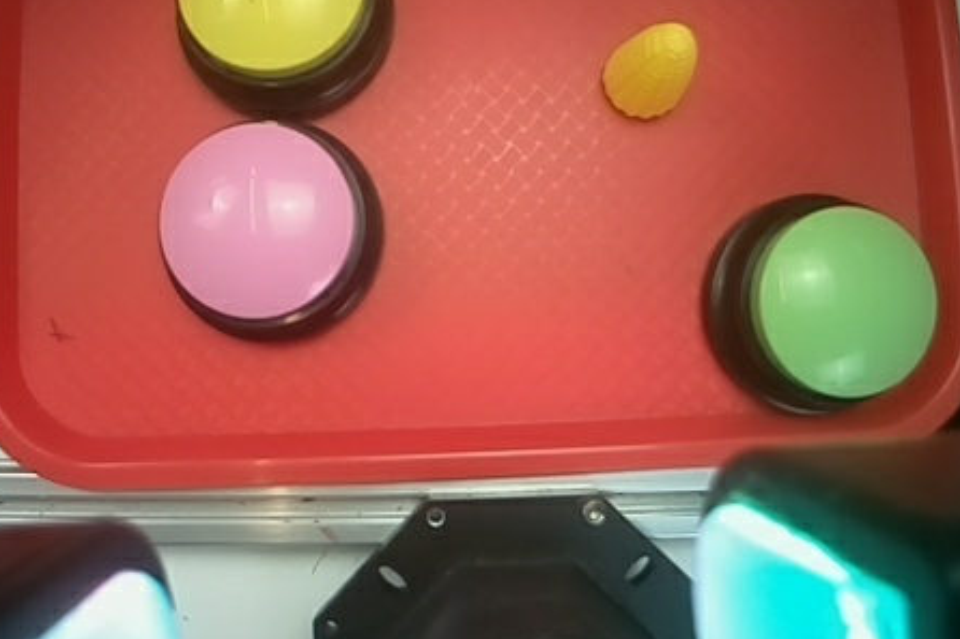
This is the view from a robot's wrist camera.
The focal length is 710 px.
[request] Check whether the small yellow toy corn cob at (651, 69) measures more than 26 mm from side to side. Write 1 for yes and 0 for no.
[reply] 1
[request] i need the depth for the pink-topped button at (263, 224)
[reply] 252 mm
[request] Distance from the red tray at (506, 343) to the green-topped button at (844, 302)?
[reply] 126 mm
